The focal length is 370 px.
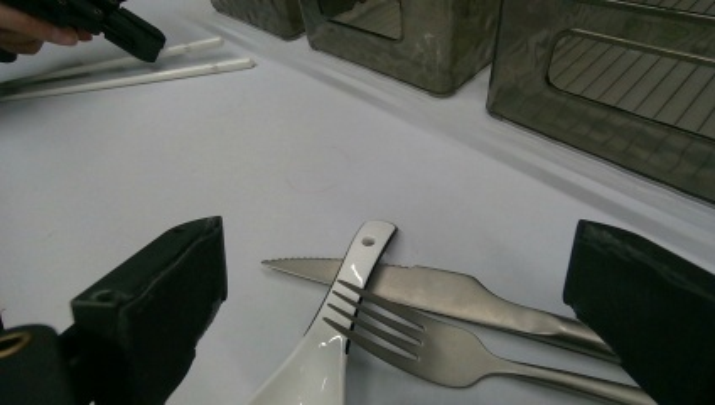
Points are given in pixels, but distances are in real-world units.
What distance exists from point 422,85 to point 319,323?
176 millimetres

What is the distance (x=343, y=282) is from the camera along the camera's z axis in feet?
0.493

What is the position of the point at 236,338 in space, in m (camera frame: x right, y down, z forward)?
(-0.052, 0.058, 0.157)

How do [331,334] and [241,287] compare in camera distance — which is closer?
[331,334]

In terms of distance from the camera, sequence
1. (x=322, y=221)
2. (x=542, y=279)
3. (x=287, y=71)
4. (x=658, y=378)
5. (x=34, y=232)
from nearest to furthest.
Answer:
1. (x=658, y=378)
2. (x=542, y=279)
3. (x=322, y=221)
4. (x=34, y=232)
5. (x=287, y=71)

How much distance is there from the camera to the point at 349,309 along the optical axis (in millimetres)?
144

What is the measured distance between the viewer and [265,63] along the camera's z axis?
0.316m

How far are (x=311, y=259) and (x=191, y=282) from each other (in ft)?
0.347

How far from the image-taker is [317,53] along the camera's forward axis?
0.314 metres

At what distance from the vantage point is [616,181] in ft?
0.593

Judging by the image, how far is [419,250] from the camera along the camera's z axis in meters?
0.172

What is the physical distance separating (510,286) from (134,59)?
15.37 inches

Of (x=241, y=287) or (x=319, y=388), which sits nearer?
(x=319, y=388)

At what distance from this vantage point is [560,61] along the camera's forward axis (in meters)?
0.253

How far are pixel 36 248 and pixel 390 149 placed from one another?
0.705ft

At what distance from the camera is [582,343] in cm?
13.1

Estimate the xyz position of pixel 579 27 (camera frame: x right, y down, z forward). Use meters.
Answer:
(0.099, -0.078, 0.162)

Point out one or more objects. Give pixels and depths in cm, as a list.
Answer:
- spoon (338, 336): 13.8 cm
